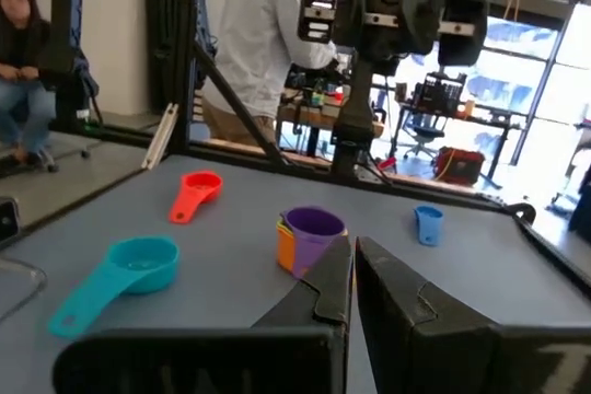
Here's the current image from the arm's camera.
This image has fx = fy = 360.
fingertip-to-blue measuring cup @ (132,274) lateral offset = left: 19.7 centimeters
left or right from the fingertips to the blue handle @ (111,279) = left
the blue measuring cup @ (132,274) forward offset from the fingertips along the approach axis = 19.1 centimeters
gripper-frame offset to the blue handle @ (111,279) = left: 21.0 centimeters, down: 12.7 centimeters, forward: 17.9 centimeters
